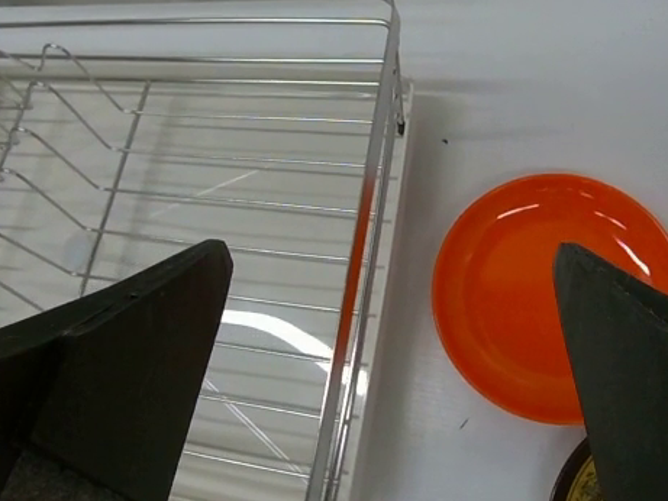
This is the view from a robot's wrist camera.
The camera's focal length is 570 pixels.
In standard image coordinates, is the x value of the orange plate at <496, 319> less than half the image width? no
If the image were flipped top to bottom before planning, on which side, right or left, would the orange plate at <496, 319> appear? right
